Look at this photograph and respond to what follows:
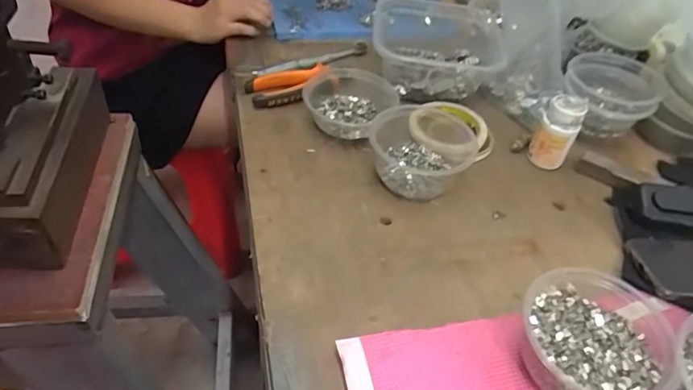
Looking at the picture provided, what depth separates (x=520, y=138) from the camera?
0.652 m

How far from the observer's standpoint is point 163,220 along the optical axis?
31.44 inches

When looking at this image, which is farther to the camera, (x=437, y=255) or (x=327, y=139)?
(x=327, y=139)

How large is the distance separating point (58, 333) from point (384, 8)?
22.29 inches

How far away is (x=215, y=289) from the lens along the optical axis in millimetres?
987

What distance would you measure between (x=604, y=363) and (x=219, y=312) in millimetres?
811

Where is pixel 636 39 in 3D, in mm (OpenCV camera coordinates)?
(418, -224, 736)

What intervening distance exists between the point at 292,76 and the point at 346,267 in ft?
0.948

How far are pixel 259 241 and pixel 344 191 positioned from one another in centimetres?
12.0

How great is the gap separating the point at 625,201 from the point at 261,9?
0.563 metres

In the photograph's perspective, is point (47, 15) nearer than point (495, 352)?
No

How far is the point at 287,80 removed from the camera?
662 millimetres

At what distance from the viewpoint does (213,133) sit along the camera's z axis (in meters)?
0.933

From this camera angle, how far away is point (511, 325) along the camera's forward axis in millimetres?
450

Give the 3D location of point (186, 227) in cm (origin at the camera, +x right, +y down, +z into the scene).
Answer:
(-27.1, 5.5, 86.7)

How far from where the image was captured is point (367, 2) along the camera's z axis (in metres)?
0.865

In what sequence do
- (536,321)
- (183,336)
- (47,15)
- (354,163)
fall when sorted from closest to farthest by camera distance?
(536,321) → (354,163) → (47,15) → (183,336)

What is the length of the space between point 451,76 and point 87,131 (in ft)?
1.492

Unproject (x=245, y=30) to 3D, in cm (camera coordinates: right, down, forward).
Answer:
(-14.4, -23.5, 73.0)

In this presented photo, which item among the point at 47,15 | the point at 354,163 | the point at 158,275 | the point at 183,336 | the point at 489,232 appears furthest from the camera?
the point at 183,336

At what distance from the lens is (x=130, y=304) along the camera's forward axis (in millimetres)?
1027

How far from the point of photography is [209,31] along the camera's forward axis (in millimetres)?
766

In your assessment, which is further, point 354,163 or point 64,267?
point 354,163
